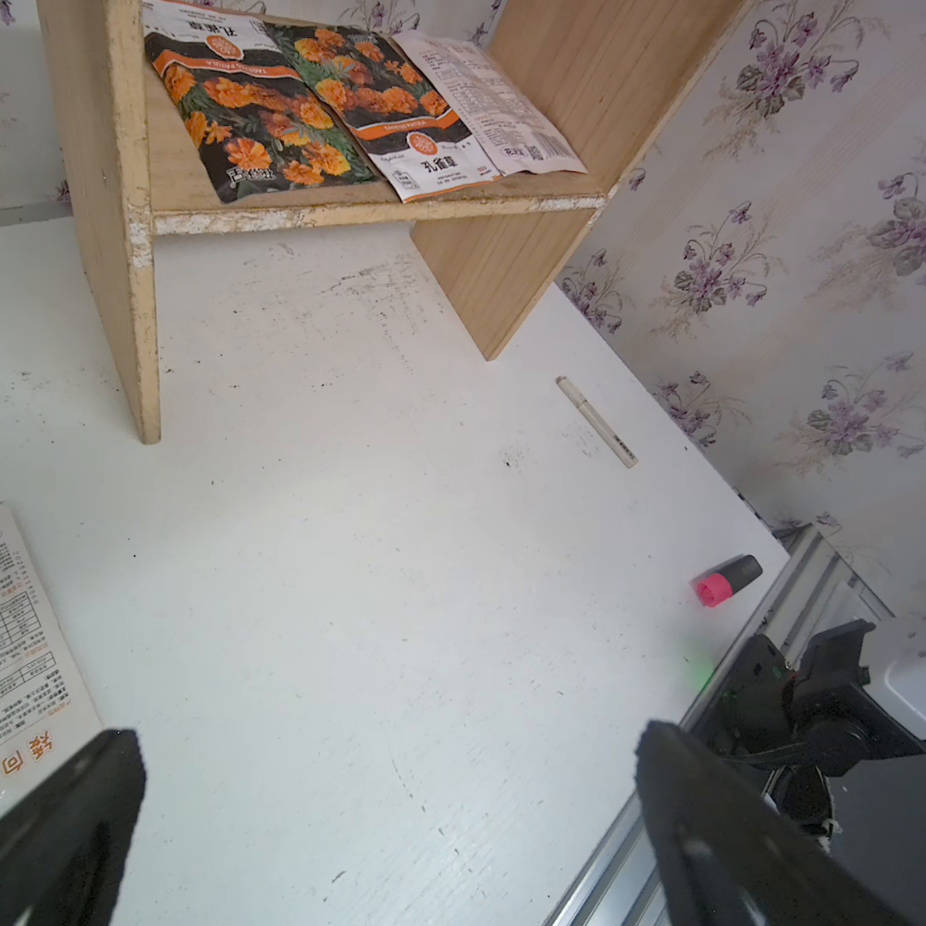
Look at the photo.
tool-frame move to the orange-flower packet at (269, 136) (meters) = 0.07 left, 0.11 up, 0.30 forward
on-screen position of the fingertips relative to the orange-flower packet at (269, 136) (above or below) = below
